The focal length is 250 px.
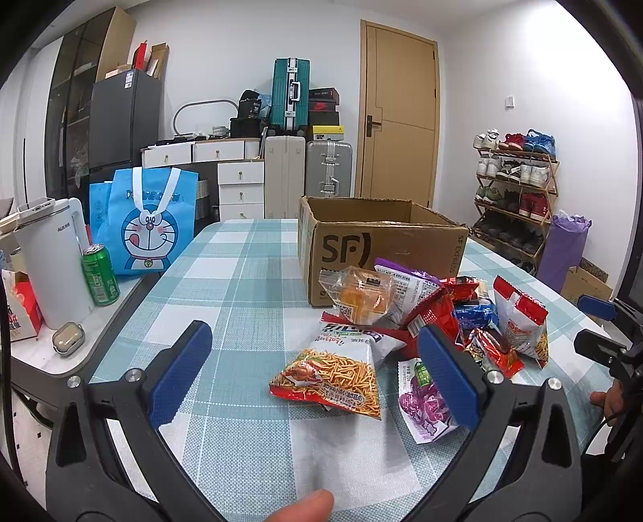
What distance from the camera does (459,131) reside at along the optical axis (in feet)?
7.559

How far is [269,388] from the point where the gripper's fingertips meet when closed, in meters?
0.105

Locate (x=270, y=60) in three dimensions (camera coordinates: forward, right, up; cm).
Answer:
(195.4, -44.6, 196.0)

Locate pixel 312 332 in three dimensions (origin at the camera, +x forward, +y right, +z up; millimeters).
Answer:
(261, -1, -87)

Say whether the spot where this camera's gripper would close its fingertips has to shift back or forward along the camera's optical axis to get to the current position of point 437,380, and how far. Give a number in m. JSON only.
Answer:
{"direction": "back", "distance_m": 0.051}

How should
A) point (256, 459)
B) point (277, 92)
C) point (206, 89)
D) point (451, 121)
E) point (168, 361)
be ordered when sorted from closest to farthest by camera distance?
point (168, 361) → point (256, 459) → point (277, 92) → point (206, 89) → point (451, 121)

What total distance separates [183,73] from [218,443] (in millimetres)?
2918

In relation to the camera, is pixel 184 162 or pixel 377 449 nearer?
pixel 377 449

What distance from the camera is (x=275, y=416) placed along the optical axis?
15.8 cm

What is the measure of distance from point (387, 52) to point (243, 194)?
237.2 cm

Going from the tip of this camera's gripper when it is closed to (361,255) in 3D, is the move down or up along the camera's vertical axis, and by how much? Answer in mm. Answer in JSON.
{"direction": "up", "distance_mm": 30}

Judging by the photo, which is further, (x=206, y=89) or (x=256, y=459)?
(x=206, y=89)

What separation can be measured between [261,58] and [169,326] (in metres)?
2.691

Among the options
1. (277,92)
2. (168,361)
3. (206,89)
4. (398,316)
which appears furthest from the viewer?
(206,89)

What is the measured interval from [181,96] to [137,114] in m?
0.584

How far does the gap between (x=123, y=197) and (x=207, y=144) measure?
4.862 ft

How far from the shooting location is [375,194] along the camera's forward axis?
275.0cm

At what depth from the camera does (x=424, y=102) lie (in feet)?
7.961

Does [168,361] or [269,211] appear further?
[269,211]

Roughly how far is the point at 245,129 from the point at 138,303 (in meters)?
1.701

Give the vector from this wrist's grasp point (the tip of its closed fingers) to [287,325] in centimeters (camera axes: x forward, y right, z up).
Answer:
(14.0, -2.9, -4.8)

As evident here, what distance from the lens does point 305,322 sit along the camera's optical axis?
10.89 inches

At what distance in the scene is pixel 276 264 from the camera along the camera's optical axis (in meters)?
0.419

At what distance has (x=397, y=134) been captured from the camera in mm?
2528

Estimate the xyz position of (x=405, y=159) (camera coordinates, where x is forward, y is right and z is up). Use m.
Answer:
(2.660, 1.089, 1.099)

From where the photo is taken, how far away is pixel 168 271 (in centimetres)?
36.1

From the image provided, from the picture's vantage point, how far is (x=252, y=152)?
5.984 feet
